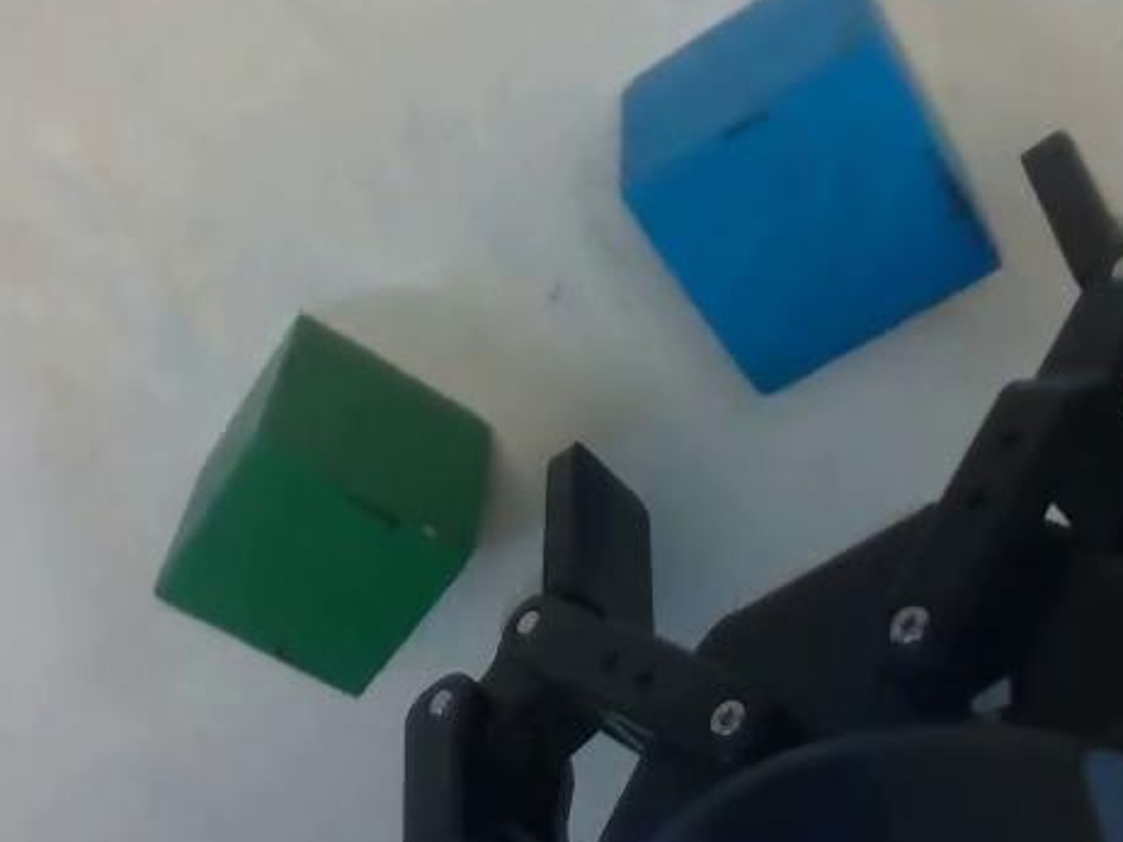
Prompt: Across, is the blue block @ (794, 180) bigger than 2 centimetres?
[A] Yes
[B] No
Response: [A] Yes

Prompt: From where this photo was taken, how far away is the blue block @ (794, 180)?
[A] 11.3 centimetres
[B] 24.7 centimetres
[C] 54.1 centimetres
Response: [B] 24.7 centimetres

